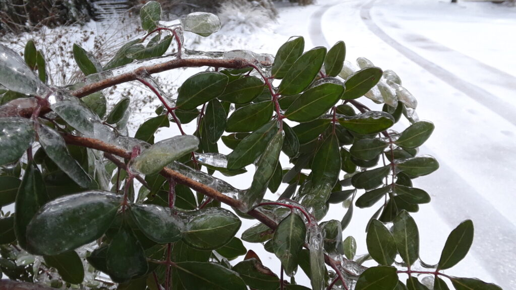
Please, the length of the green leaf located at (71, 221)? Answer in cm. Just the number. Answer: 5.0
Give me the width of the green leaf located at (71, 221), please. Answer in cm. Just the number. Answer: 2.3
